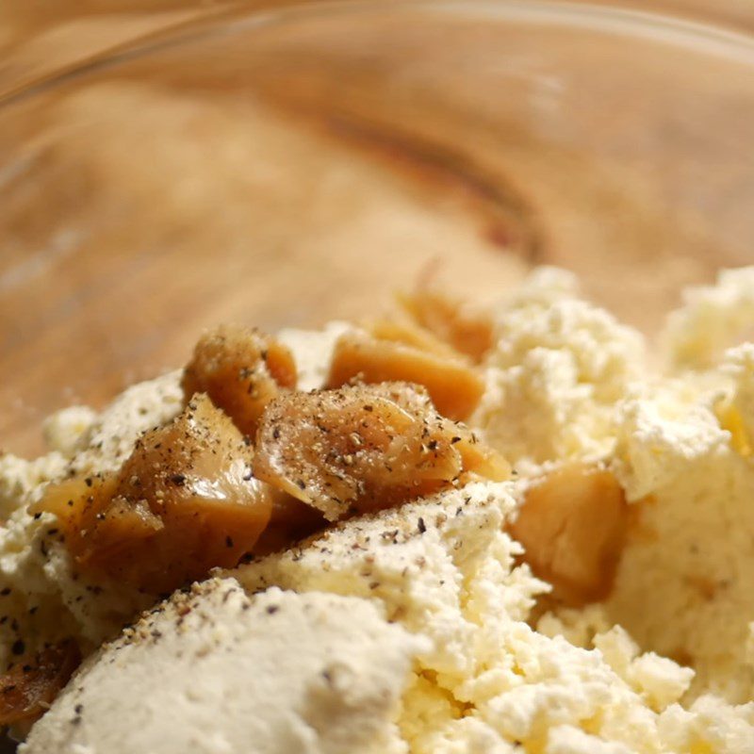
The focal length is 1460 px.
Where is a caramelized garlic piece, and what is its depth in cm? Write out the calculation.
Pixel: (364, 449)
Endpoints: (256, 445), (503, 460)
Apparent span = sqrt((503 - 256)**2 + (460 - 445)**2) = 247 px
Physical span ~ 2.3 cm
Distance from the camera = focal length * physical span / apparent span = 1460 * 2.3 / 247 = 13.6 cm
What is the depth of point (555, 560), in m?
0.152
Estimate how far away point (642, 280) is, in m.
0.198
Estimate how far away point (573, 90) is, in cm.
20.3
